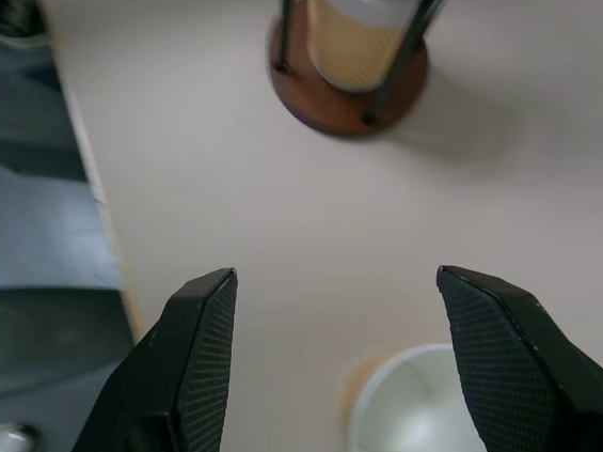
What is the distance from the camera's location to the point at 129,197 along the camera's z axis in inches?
9.98

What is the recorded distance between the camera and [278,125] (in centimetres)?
26.8

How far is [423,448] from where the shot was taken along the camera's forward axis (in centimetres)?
23.2

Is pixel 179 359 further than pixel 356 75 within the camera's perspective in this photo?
No

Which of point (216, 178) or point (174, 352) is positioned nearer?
point (174, 352)

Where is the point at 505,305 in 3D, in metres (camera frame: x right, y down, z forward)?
(0.037, 0.014, 0.076)

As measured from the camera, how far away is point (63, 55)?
26.9cm

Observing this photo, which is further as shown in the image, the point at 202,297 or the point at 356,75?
the point at 356,75

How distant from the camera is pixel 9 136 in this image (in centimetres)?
39.3

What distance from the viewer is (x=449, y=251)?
0.263 m

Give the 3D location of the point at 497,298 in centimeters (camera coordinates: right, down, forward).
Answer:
(3.6, 1.4, 7.8)

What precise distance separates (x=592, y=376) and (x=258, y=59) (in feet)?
0.851

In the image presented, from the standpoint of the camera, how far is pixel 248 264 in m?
0.250

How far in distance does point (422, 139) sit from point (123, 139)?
7.47 inches

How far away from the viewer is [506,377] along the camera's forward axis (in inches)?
2.84

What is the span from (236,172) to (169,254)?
64mm

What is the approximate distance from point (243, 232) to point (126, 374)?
0.628ft
